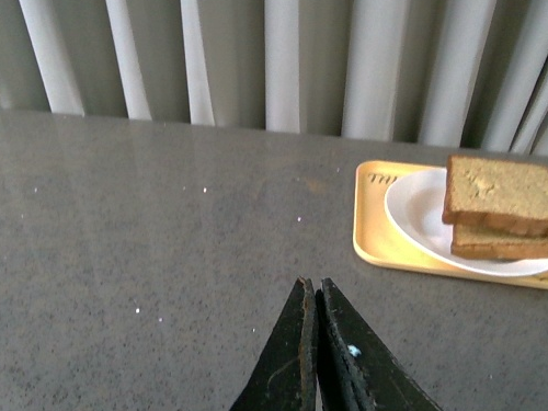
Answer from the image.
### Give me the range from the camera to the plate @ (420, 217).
approximately 519 mm

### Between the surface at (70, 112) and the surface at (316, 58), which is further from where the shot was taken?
the surface at (70, 112)

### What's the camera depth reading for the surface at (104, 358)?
approximately 362 mm

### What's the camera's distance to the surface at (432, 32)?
approximately 640 mm

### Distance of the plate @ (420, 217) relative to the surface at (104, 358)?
approximately 369 mm

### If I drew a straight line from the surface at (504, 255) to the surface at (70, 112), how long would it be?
approximately 728 mm

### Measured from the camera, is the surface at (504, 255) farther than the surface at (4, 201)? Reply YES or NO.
NO

